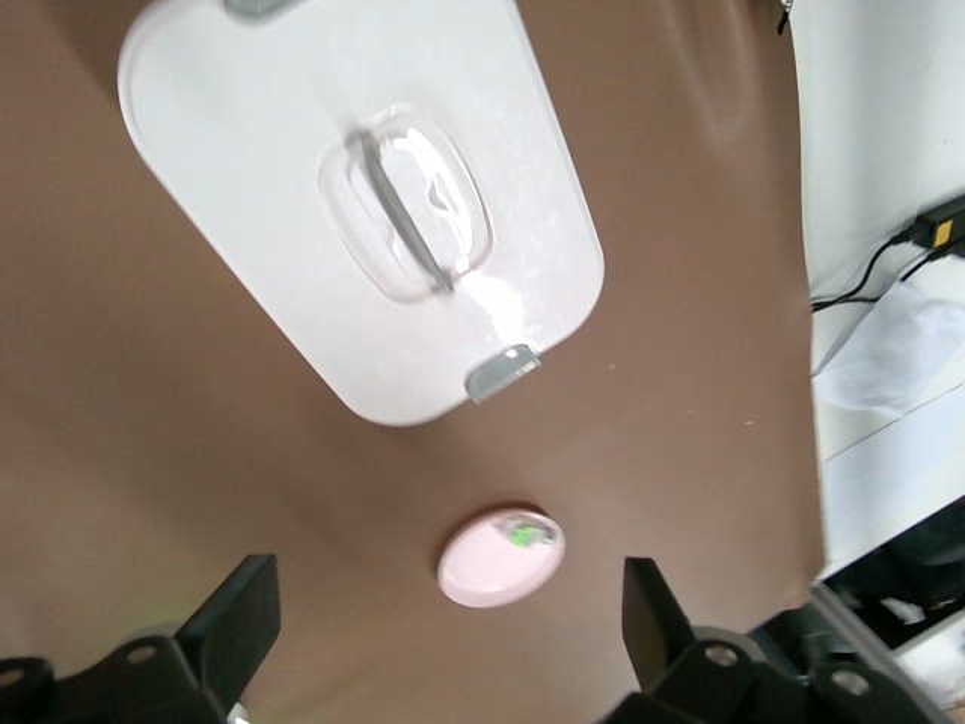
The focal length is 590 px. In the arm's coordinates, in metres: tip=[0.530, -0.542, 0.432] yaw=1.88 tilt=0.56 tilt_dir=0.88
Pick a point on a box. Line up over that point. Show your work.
Box: at (272, 270)
Where the gripper would land: (332, 254)
Offset right in the image ≈ -0.040 m
Offset up in the image ≈ -0.006 m
Image right, in the arm's axes = (cos(yaw), sin(yaw)) = (cos(1.88), sin(1.88)) = (-0.304, 0.953)
Image up, in the arm's axes = (-sin(yaw), cos(yaw)) = (-0.953, -0.304)
Move = offset right × image right + offset up × image up = -0.040 × (-0.304, 0.953) + (-0.006) × (-0.953, -0.304) = (0.018, -0.036) m
New position = tip + move = (0.530, -0.542) + (0.018, -0.036) = (0.548, -0.578) m
Length of the move = √(0.018² + (-0.036)²) = 0.040 m
Lined up before the move (within 0.02 m)? 0.040 ≥ 0.02, so no
